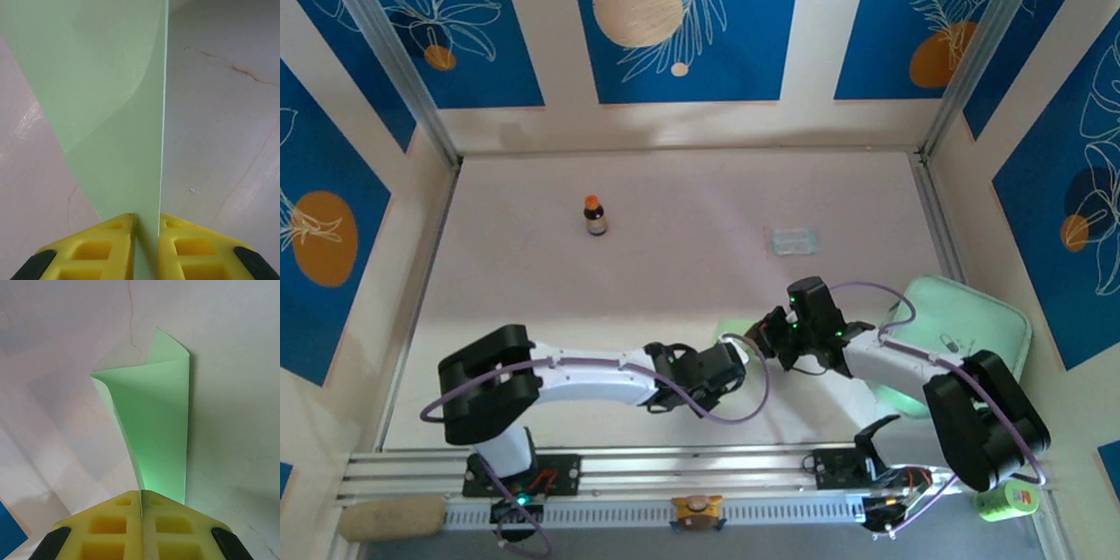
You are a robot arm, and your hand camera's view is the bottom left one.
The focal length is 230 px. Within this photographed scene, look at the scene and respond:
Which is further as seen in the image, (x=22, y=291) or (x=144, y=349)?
(x=22, y=291)

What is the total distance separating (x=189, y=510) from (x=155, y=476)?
0.068m

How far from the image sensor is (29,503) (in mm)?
686

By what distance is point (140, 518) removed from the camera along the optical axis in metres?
0.068

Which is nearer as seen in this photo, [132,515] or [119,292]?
[132,515]

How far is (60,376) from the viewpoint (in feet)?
0.610

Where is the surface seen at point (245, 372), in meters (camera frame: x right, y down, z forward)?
(0.034, -0.016, 0.074)

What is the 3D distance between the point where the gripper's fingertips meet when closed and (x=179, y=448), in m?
0.036

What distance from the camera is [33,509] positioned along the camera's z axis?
68.6 centimetres

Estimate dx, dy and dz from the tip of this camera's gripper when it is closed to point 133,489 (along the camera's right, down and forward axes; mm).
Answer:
(-7, 28, 109)

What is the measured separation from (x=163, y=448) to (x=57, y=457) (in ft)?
0.952

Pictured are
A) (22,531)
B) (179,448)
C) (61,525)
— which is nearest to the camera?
(61,525)

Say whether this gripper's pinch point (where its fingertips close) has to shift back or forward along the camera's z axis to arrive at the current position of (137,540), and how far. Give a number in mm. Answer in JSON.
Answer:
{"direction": "back", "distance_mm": 36}

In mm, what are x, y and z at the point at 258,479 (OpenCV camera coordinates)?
(49, 25, 94)

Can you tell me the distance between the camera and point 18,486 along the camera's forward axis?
2.242ft

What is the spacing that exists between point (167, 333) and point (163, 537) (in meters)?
0.070

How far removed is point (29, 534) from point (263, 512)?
2.426 ft

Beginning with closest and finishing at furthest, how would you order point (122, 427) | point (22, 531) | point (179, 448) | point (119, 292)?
point (119, 292)
point (179, 448)
point (122, 427)
point (22, 531)

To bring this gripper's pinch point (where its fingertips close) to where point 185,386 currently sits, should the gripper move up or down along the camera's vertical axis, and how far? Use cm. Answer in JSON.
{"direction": "up", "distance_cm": 4.7}

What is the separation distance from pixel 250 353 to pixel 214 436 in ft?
0.131

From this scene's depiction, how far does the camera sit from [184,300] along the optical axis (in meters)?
0.076

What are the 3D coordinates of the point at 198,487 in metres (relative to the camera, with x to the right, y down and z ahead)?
(0.033, 0.038, 0.128)

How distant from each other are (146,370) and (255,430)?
0.051 m

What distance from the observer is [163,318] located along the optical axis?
8.5 centimetres

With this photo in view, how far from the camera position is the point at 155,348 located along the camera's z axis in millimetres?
96

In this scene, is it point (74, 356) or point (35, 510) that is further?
point (35, 510)

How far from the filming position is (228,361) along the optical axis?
0.076m
